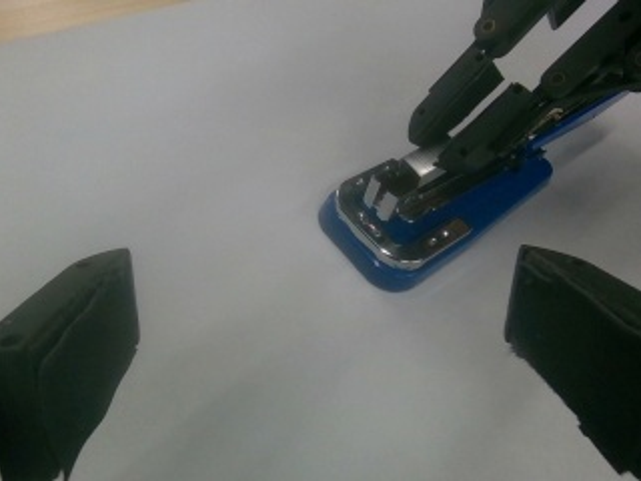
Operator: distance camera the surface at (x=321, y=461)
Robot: About 0.149 m.
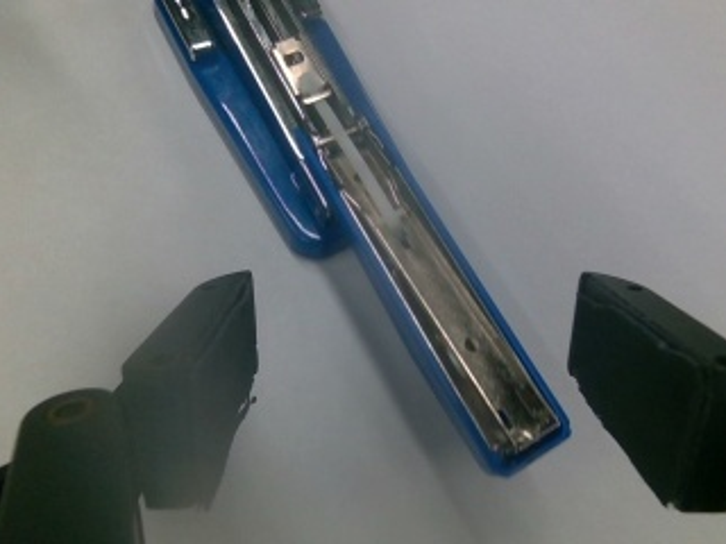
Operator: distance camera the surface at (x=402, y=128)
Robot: About 0.193 m.
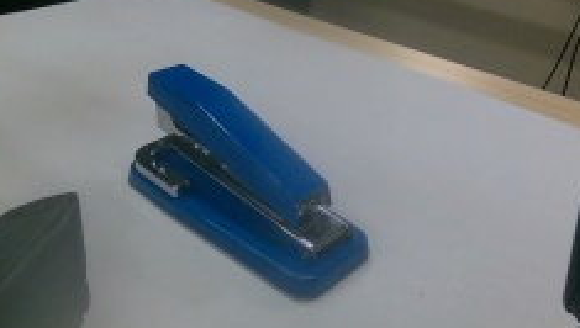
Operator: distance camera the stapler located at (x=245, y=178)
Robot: About 0.243 m.
